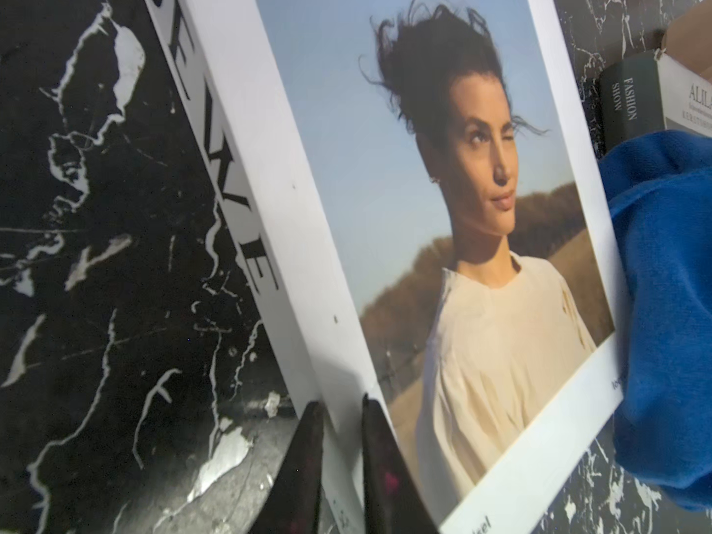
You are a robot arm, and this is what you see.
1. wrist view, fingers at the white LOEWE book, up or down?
Up.
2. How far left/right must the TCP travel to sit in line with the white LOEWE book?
Right: 0.9 centimetres.
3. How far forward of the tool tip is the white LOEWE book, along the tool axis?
About 6.2 centimetres.
